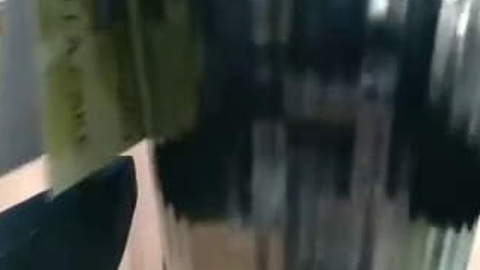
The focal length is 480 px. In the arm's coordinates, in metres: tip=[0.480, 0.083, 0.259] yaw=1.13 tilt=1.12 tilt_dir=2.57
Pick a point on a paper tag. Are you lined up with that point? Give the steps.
Paper tag: pixel (74, 31)
Spot straight below the gripper: (323, 171)
Error right in the picture ≈ -0.052 m
Error up in the picture ≈ -0.006 m (measured in the arm's xy plane; from this camera angle, the point appears above the landing spot)
Picture right, in the arm's axes = (cos(yaw), sin(yaw)) = (cos(1.13), sin(1.13)) = (0.427, 0.904)
Picture up, in the arm's axes = (-sin(yaw), cos(yaw)) = (-0.904, 0.427)
Move = error right · picture right + error up · picture up = -0.052 · (0.427, 0.904) + (-0.006) · (-0.904, 0.427) = (-0.017, -0.050) m
Goal = tip + move = (0.480, 0.083) + (-0.017, -0.050) = (0.463, 0.033) m
Distance to move = √((-0.017)² + (-0.050)²) = 0.053 m
Lined up (within 0.02 m)? 0.053 ≥ 0.02, so no
